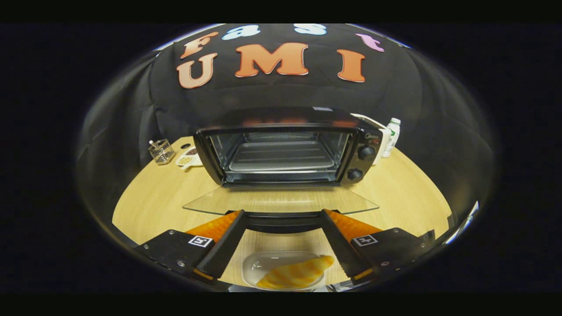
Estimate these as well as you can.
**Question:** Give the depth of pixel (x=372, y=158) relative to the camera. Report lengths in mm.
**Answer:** 250

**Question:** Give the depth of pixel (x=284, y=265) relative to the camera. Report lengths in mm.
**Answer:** 178

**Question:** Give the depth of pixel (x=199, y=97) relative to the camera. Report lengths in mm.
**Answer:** 680

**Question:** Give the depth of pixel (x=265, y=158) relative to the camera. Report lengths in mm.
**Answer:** 344

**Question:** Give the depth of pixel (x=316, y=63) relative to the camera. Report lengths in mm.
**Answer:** 547

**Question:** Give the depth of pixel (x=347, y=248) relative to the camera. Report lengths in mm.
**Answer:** 71

